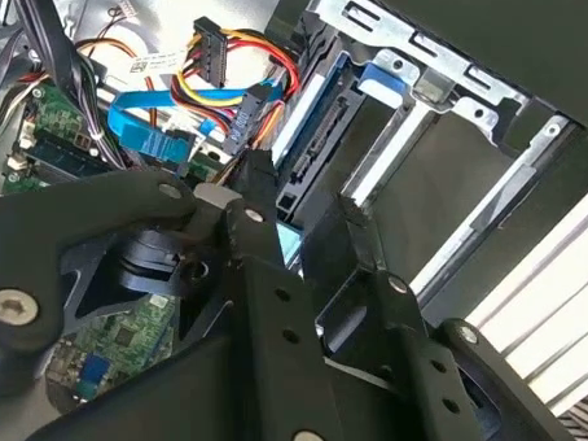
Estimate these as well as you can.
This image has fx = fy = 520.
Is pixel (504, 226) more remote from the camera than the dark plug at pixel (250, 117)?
Yes
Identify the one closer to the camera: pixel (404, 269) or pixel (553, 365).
pixel (404, 269)
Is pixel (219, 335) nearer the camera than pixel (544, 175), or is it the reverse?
pixel (219, 335)
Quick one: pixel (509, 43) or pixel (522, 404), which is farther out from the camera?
pixel (509, 43)
